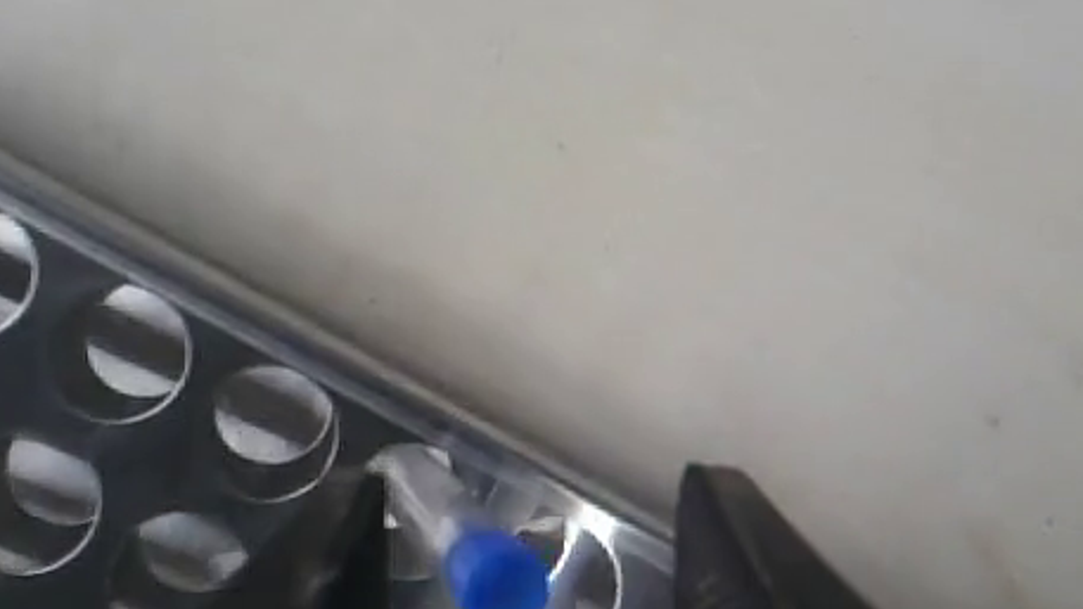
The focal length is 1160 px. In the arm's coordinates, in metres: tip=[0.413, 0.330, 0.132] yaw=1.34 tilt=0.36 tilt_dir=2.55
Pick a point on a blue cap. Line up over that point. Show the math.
Blue cap: at (501, 584)
Where the gripper would land: (475, 431)
Offset right in the image ≈ 0.000 m
Offset up in the image ≈ -0.012 m
Image right, in the arm's axes = (cos(yaw), sin(yaw)) = (cos(1.34), sin(1.34)) = (0.229, 0.973)
Image up, in the arm's axes = (-sin(yaw), cos(yaw)) = (-0.973, 0.229)
Move = offset right × image right + offset up × image up = 0.000 × (0.229, 0.973) + (-0.012) × (-0.973, 0.229) = (0.012, -0.003) m
New position = tip + move = (0.413, 0.330) + (0.012, -0.003) = (0.425, 0.327) m
Distance to move = √(0.012² + (-0.003)²) = 0.012 m
Lined up already (within 0.02 m)? 0.012 < 0.02, so yes
